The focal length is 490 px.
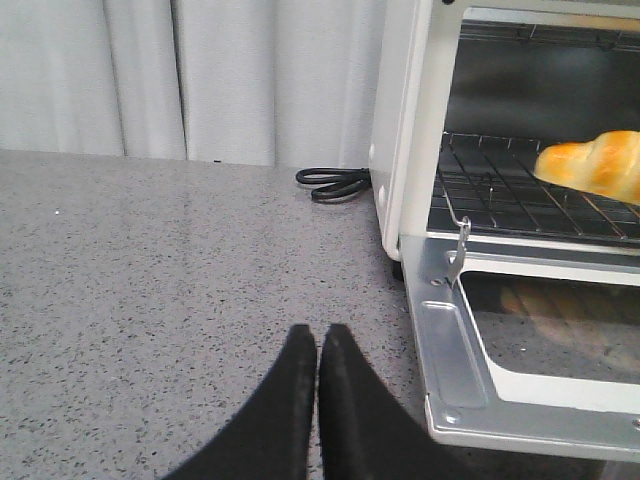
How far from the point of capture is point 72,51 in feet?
1.798

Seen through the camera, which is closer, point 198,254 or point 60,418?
point 60,418

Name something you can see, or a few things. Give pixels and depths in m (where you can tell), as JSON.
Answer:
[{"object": "bread", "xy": [594, 165], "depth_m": 0.297}, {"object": "open door", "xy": [450, 350], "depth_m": 0.230}, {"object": "black power cord", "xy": [335, 182]}]

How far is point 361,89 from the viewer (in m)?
0.568

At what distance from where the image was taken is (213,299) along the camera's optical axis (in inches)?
12.83

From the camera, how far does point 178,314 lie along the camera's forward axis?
308 mm

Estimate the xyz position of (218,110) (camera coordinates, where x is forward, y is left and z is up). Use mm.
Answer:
(574, 119, 127)

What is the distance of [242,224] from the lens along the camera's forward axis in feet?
1.450

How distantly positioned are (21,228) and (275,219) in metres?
0.210

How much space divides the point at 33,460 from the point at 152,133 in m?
0.438

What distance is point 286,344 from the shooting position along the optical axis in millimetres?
98

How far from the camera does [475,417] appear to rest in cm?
19.3

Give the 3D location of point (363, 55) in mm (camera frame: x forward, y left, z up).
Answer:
(553, -48, 184)

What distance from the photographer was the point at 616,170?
0.288 m

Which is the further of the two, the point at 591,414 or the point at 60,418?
the point at 60,418

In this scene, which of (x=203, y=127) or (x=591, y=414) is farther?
(x=203, y=127)

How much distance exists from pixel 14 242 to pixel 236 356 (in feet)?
0.752

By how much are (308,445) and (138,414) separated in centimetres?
19.6
